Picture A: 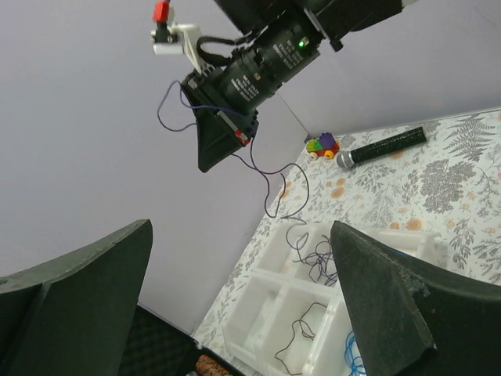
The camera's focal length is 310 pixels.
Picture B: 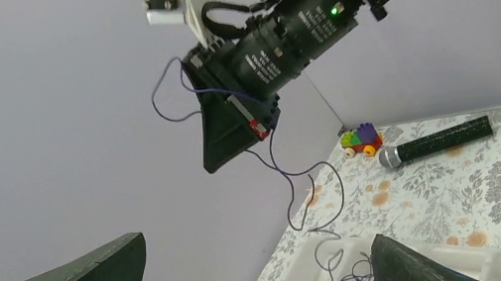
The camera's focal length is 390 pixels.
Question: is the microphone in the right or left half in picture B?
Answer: Right.

